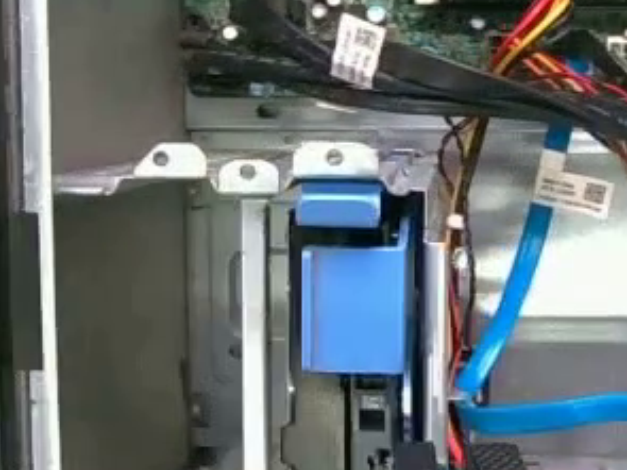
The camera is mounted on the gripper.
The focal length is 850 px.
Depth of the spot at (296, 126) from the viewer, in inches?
About 12.7 inches.

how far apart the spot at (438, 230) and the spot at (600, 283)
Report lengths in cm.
Somewhere around 14.9 centimeters.

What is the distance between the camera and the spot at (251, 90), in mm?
Depth: 306 millimeters.

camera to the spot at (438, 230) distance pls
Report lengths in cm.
I'd estimate 19.5 centimeters.

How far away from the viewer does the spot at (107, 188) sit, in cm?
I'd say 18.1 centimeters.

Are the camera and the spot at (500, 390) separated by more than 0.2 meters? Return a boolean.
True

